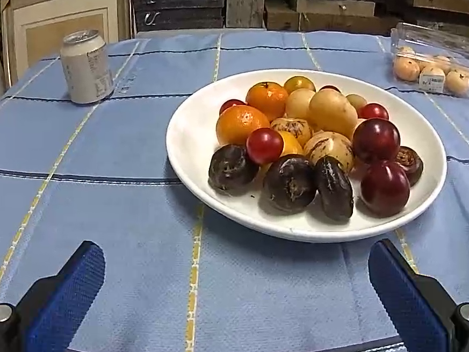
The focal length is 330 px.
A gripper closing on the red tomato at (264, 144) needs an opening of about 3 centimetres.
